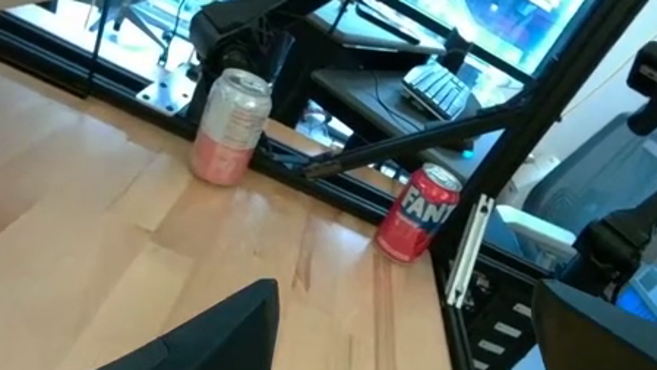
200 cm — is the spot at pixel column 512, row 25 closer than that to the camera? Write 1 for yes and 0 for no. 0
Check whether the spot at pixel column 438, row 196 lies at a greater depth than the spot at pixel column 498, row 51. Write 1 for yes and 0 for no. 0
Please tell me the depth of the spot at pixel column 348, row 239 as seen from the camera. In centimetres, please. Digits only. 59.3
